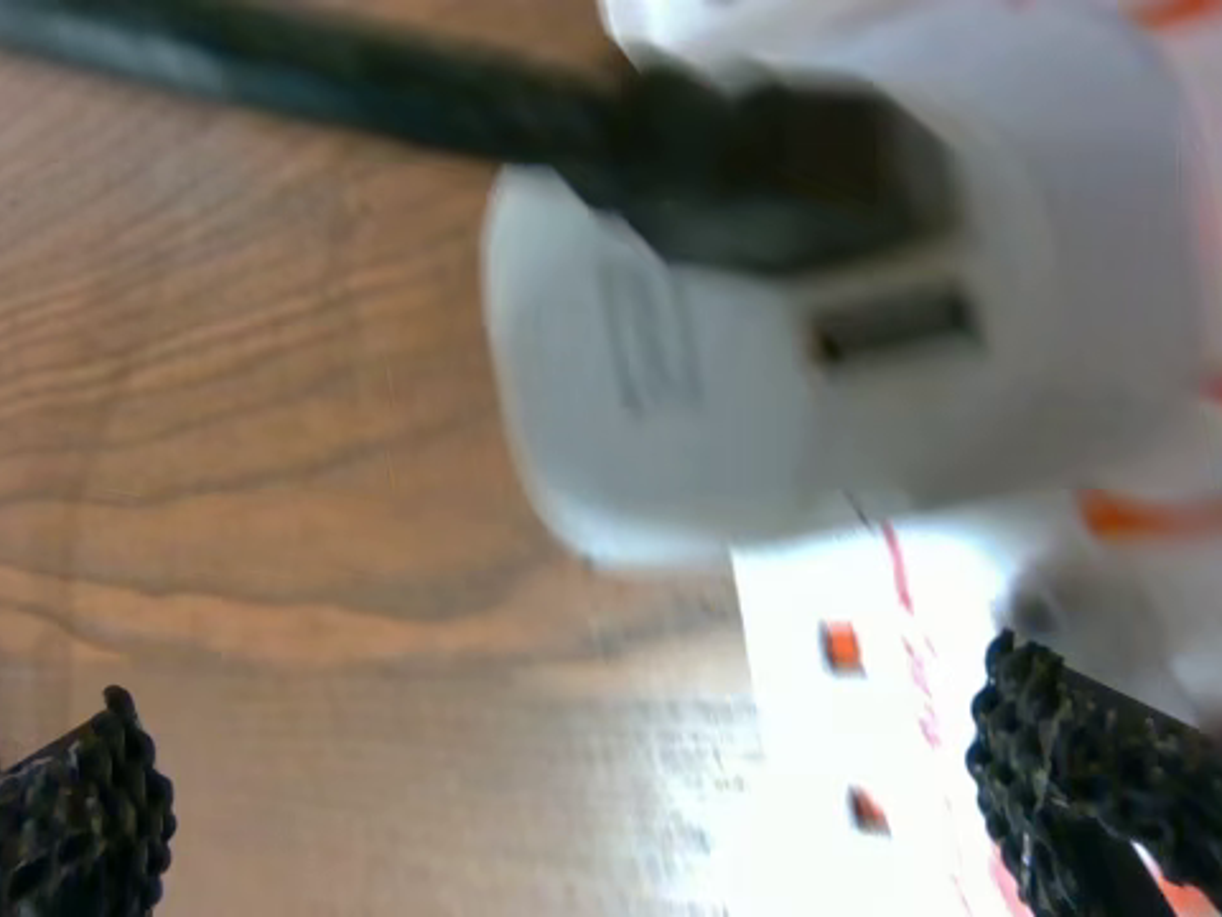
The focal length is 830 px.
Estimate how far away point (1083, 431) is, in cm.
6.8
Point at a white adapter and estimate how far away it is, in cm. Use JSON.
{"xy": [742, 408], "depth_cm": 7.8}
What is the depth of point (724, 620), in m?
0.145
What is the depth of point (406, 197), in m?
0.169
